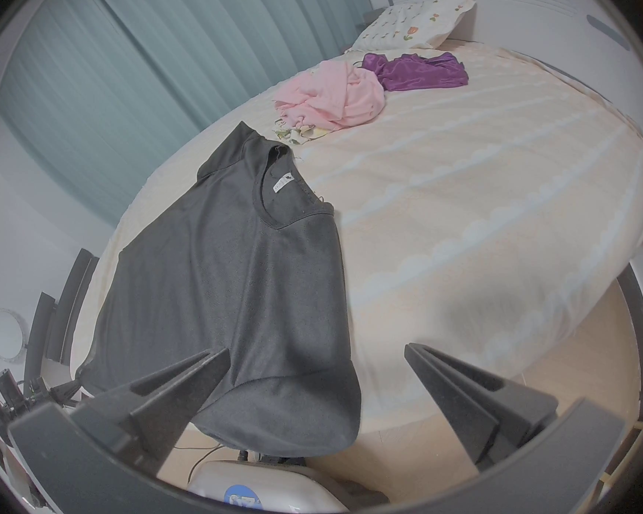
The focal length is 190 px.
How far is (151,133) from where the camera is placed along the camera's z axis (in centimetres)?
104.5

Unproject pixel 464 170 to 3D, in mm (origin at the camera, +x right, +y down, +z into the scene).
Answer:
(146, -87, 158)

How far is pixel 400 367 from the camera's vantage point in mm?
108

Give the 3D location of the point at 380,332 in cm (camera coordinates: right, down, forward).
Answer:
(4.0, 5.1, 12.2)

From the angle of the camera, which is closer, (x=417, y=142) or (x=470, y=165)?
(x=470, y=165)

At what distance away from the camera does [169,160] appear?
0.963 m

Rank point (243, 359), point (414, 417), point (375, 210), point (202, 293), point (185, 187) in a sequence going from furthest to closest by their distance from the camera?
point (185, 187) > point (202, 293) > point (375, 210) > point (243, 359) > point (414, 417)

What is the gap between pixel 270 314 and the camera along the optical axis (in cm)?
15.2

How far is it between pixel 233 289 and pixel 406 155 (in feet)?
0.794

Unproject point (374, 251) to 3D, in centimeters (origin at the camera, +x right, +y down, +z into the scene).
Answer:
(4.3, -0.4, 15.3)

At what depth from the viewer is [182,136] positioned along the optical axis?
117.2cm

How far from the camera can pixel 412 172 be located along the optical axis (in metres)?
0.180

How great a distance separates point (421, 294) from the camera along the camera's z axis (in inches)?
4.86

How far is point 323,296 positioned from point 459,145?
22.9 centimetres

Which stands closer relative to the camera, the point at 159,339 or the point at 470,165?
the point at 470,165

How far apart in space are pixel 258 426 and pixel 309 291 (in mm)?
112

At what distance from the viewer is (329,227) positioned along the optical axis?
17.2 centimetres

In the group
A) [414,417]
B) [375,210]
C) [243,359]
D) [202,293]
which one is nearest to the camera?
[414,417]

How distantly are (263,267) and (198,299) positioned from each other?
9.6 cm

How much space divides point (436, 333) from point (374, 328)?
0.041 metres

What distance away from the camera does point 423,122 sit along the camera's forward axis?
0.220 metres

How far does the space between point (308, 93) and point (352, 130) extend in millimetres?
99

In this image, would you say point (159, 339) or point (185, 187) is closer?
point (159, 339)
